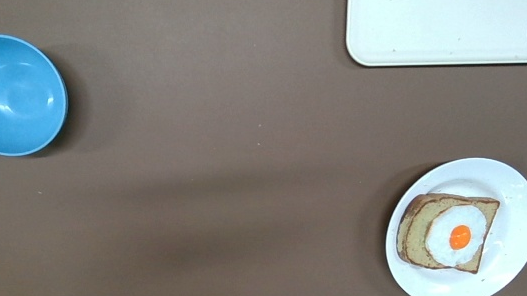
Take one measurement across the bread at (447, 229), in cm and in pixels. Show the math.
Actual span ≈ 10.8 cm
Opposite edges: (443, 268), (451, 194)
Span in pixels = √((451 - 443)² + (268 - 194)²) = 74 px
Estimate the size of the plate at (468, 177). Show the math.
Actual span ≈ 22.5 cm
Opposite edges: (404, 290), (520, 174)
Span in pixels = √((520 - 404)² + (290 - 174)²) = 164 px
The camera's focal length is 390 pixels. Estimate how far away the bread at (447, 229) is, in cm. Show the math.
Depth = focal length · actual span / span in pixels = 390 · 10.8 / 74 = 56.9 cm
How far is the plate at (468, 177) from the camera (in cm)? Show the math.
Depth = focal length · actual span / span in pixels = 390 · 22.5 / 164 = 53.5 cm
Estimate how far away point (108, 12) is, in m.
0.473
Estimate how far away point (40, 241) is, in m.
0.539
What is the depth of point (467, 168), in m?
0.524
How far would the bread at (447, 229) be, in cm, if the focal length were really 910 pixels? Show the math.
Depth = focal length · actual span / span in pixels = 910 · 10.8 / 74 = 132.8 cm
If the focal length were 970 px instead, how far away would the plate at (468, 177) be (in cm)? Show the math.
Depth = focal length · actual span / span in pixels = 970 · 22.5 / 164 = 133.1 cm
